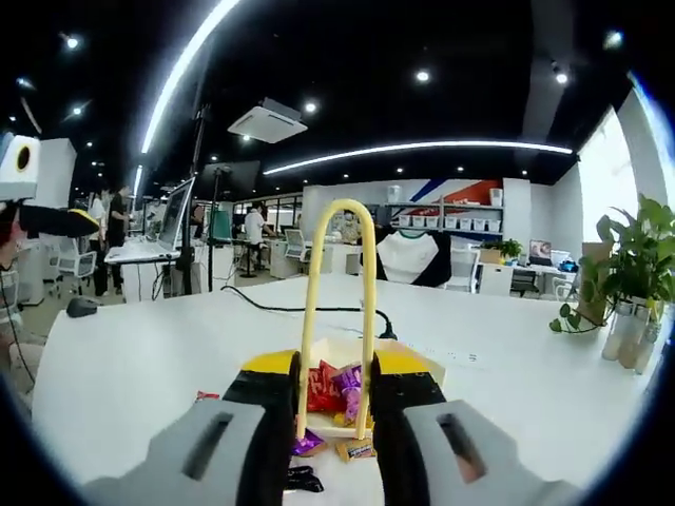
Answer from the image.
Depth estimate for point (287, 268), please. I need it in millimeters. 4112 mm
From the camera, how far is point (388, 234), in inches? 44.6 in
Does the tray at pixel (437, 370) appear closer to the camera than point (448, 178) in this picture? yep
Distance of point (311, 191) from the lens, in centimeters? 591.9 cm
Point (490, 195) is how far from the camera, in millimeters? 3638 mm
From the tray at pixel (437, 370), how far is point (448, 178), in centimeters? 530.4 cm
